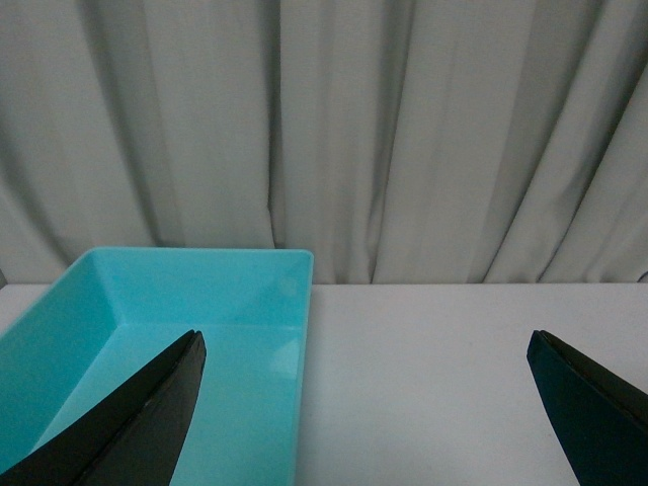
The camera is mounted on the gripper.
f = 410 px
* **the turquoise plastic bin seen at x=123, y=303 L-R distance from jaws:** 23.9 cm to the left.
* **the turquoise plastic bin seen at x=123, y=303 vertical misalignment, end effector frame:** 21.5 cm down.
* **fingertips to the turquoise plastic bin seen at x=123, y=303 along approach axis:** 29.1 cm.
